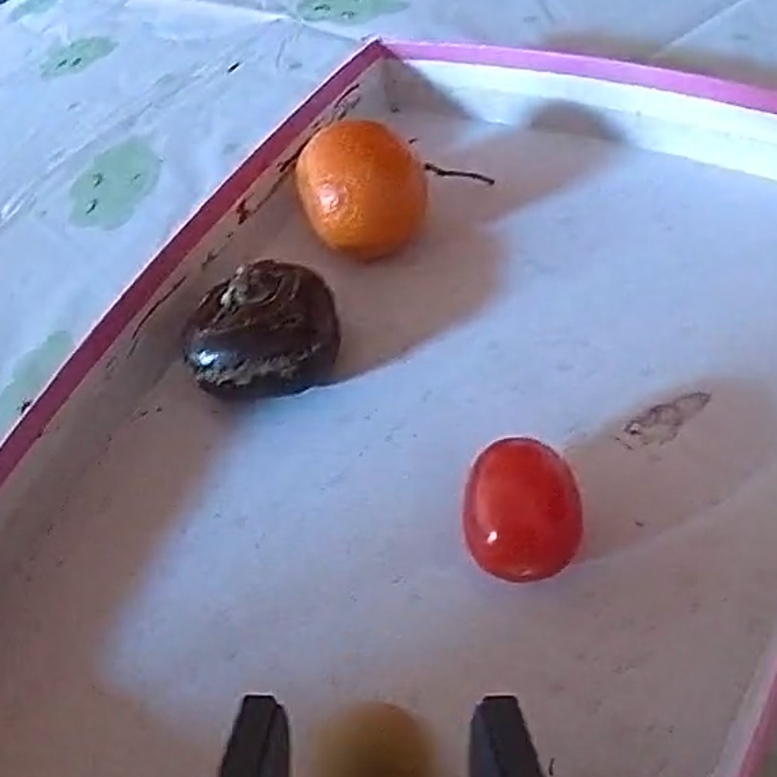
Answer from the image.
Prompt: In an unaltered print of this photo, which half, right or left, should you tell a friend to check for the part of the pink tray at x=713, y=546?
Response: right

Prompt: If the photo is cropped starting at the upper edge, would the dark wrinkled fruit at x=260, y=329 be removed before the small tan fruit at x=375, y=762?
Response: yes

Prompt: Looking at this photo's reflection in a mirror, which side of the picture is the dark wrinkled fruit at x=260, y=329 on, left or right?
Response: right

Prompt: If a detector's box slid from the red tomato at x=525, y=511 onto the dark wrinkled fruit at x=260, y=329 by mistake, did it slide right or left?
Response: left

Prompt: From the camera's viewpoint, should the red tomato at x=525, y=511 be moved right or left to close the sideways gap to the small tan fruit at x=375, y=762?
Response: left

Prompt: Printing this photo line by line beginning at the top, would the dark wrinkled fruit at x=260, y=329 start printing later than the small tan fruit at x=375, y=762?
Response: no

